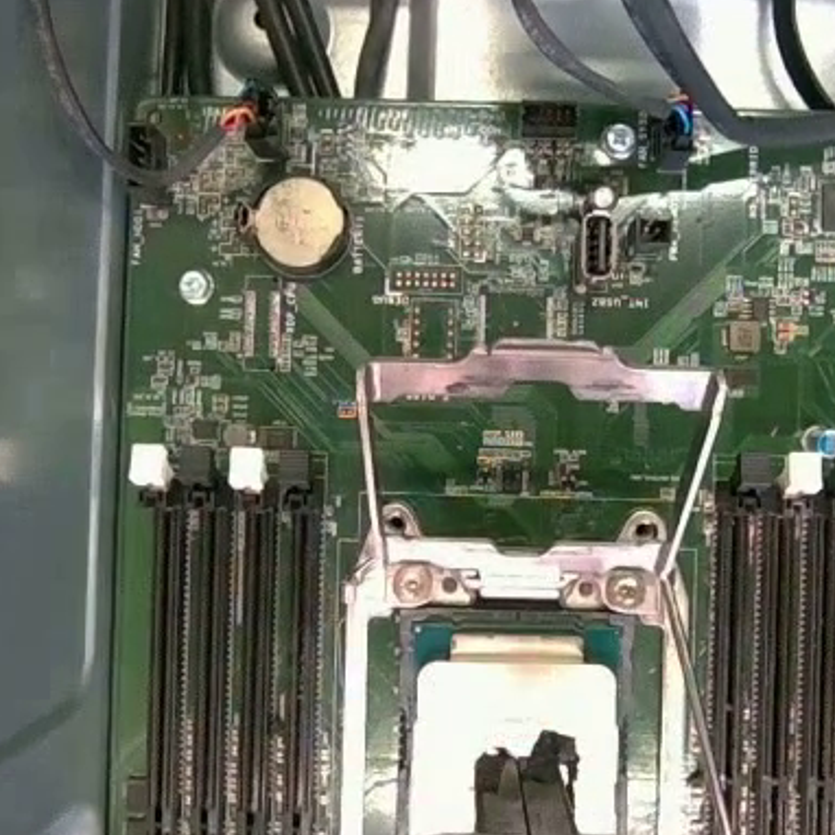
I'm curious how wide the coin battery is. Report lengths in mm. About 23 millimetres
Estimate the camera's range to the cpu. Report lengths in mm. About 186 millimetres
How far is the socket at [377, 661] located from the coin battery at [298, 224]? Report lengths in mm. About 99 millimetres
